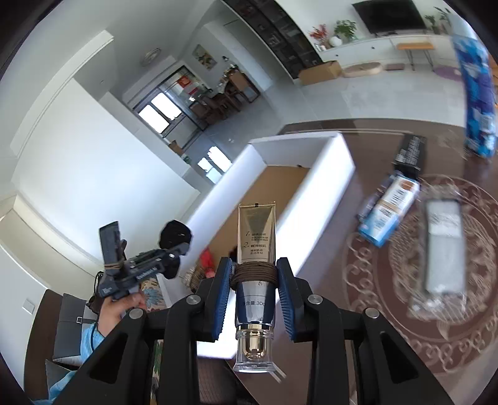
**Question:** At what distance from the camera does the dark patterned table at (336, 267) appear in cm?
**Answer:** 28.9 cm

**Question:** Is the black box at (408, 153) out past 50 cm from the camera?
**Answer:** nope

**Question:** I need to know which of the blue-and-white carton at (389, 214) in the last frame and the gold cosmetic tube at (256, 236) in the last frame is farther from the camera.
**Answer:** the blue-and-white carton

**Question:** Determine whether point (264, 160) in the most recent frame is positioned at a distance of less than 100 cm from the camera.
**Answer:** yep

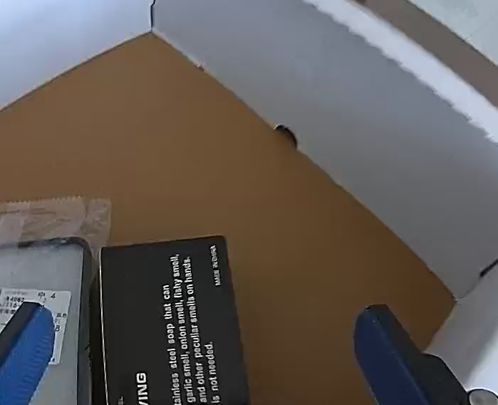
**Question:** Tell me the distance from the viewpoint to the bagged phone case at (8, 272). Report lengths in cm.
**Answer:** 20.5 cm

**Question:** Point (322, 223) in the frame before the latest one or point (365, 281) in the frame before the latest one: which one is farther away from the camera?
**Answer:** point (322, 223) in the frame before the latest one

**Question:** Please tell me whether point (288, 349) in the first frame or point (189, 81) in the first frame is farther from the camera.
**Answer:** point (189, 81) in the first frame

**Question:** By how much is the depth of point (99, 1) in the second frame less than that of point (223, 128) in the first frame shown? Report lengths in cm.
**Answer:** 352.5 cm

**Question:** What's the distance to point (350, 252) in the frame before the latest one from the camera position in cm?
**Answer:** 28.8 cm

